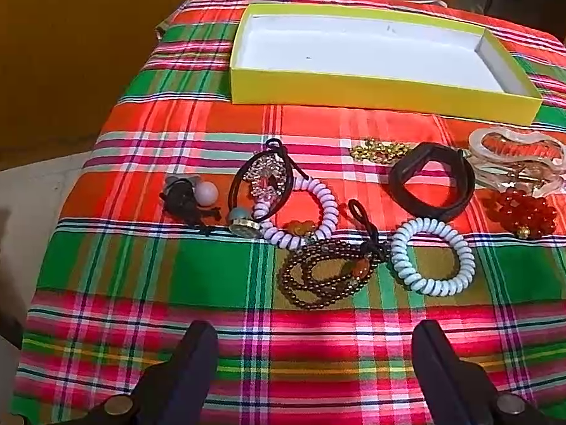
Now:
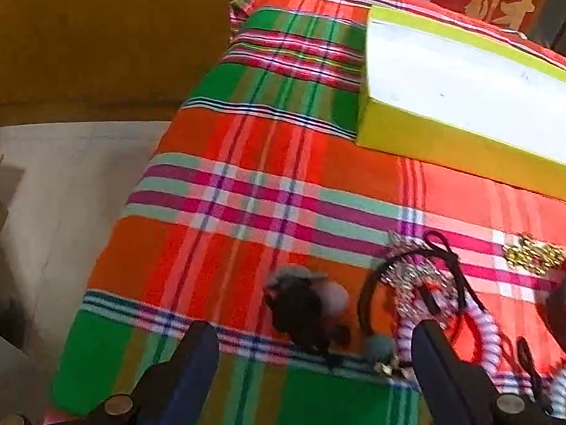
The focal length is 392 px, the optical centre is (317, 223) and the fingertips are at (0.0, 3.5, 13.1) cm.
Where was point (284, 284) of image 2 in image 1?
[170, 187]
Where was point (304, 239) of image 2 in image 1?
[193, 165]
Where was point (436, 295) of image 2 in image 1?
[278, 179]
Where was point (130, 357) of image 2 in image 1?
[83, 250]
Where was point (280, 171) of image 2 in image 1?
[177, 129]
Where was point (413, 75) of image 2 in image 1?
[285, 49]
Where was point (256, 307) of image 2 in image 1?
[161, 207]
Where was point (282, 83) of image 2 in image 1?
[183, 75]
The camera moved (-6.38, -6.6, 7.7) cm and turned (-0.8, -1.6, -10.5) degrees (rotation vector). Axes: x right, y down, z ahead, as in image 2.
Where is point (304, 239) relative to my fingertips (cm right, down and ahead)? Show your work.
Same point in image 1: (193, 165)
Lens distortion: small
Without the rotation = (193, 165) rotated by (0.8, 1.6, 10.5) degrees = (218, 139)
Disparity in y = 139 - 239 = -100 px
Pixels from centre = 139 - 223 = -84 px
Depth = (focal length * move down - pixels from centre * move ahead) / disparity = (392 * (-6.6) - (-84) * 7.7) / (-100) = (-2587.2 - (-646.8)) / (-100) = -1940.4 / (-100) = 19.4 cm
Right of the camera = (x - centre x) * depth / focal length = (304 - 317) * 19.4 / 392 = -0.6 cm
Down from the camera = (y - centre y) * depth / focal length = (239 - 223) * 19.4 / 392 = 0.8 cm
From the fingertips = (right, down, depth) - fingertips = (-0.6, 0.8, 19.4) - (0.0, 3.5, 13.1) = (-0.6, -2.7, 6.3) cm
Between the fingers? no
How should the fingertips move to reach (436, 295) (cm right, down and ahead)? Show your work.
Same point in image 1: (278, 179)
Lens distortion: small
Without the rotation = (278, 179) rotated by (0.8, 1.6, 10.5) degrees = (298, 168)
Disparity in x = 298 - 436 = -138 px
Pixels from centre = 298 - 317 = -19 px
Depth = (focal length * move right - pixels from centre * move ahead) / disparity = (392 * (-6.38) - (-19) * 7.7) / (-138) = (-2500.96 - (-146.3)) / (-138) = -2354.66 / (-138) = 17.1 cm
Right of the camera: about 5.4 cm
Down from the camera: about 3.3 cm
From the fingertips = (right, down, depth) - fingertips = (5.4, 3.3, 17.1) - (0.0, 3.5, 13.1) = (5.4, -0.2, 4.0) cm
Between the fingers? no
